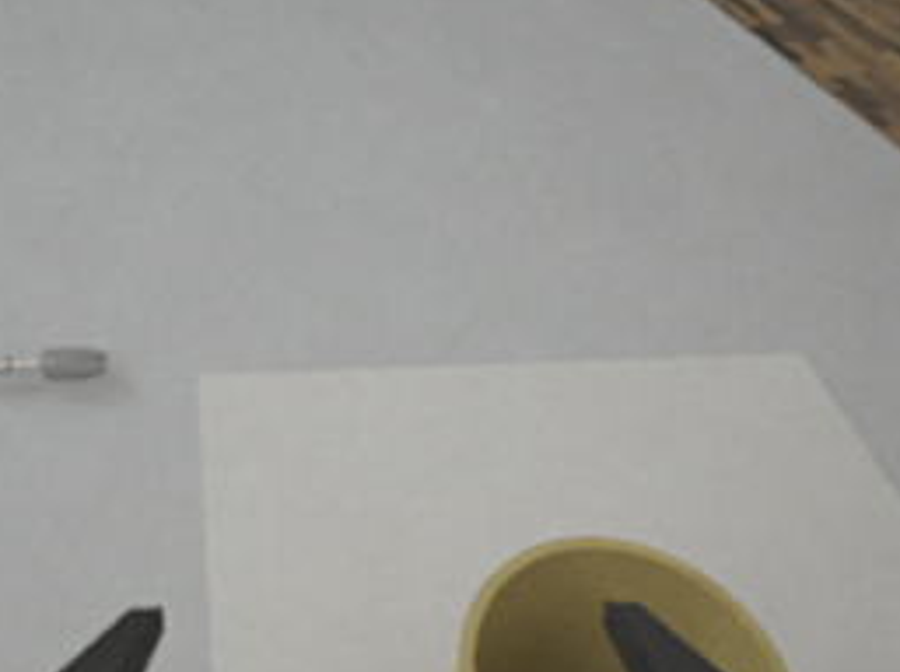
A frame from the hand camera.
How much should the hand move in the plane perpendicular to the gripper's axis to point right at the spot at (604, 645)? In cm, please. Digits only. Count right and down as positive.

(5.5, 4.2)

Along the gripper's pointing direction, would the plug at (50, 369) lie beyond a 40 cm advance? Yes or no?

no

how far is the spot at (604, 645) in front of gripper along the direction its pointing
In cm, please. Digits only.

6.1

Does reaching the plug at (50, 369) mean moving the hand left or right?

left

